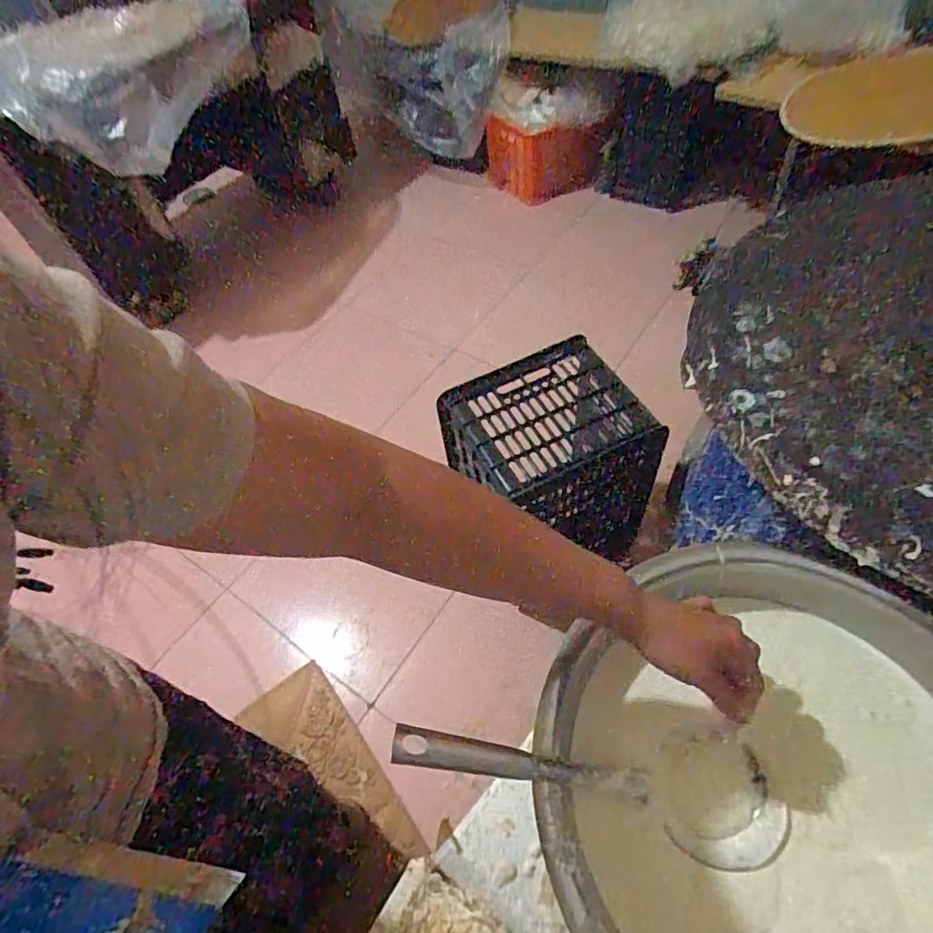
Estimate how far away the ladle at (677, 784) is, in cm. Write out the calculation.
Edges: (398, 724), (783, 851)
Physical span ≈ 34.2 cm
Span in pixels = sqrt((783 - 398)^2 + (851 - 724)^2) = 405 px
Focal length ≈ 540 px
Depth = focal length * physical span / span in pixels = 540 * 34.2 / 405 = 45.6 cm
